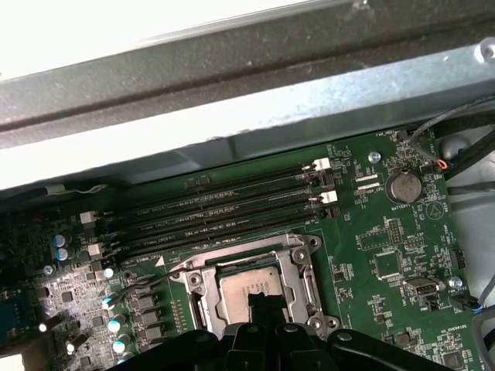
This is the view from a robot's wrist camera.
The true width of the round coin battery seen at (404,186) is 0.023 m.
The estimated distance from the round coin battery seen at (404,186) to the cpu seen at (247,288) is 0.121 m.
